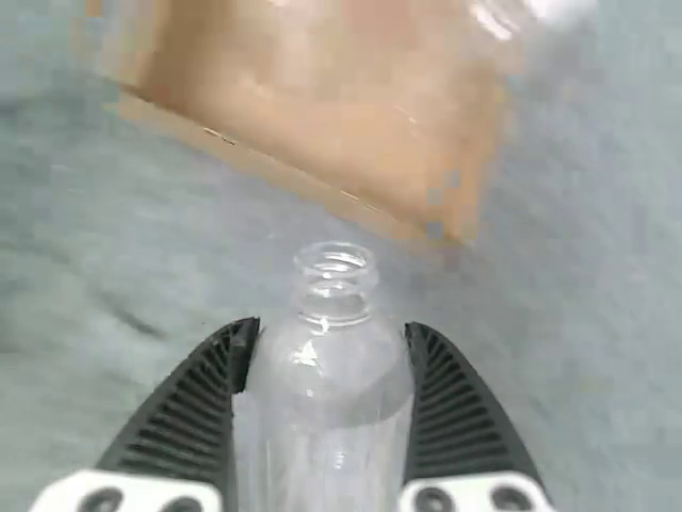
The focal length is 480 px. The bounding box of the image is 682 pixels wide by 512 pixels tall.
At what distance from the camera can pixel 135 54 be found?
0.21 metres

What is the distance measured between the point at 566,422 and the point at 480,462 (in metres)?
0.21

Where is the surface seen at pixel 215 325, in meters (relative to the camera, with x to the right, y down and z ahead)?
(-0.066, 0.033, 0.232)

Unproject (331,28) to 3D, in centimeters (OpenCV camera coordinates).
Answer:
(-1.1, -12.1, 25.5)

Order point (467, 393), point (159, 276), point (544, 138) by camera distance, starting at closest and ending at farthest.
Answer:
point (467, 393)
point (159, 276)
point (544, 138)

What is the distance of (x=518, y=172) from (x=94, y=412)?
0.25 m

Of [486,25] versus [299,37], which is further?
[486,25]

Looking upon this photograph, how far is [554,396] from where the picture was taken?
26.4 centimetres

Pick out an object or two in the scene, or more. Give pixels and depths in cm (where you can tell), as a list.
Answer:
- cardboard box (321, 107): 25.1 cm
- clear bottle (333, 364)

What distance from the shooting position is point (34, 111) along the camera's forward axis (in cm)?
22.3

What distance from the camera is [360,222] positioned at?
0.824 ft

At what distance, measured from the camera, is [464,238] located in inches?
10.32

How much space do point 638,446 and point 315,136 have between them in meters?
0.25

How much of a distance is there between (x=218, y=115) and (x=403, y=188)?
101 millimetres

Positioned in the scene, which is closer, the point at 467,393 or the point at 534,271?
the point at 467,393

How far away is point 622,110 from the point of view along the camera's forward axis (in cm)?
29.2

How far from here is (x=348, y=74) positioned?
0.838ft

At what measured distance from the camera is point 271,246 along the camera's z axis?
240mm
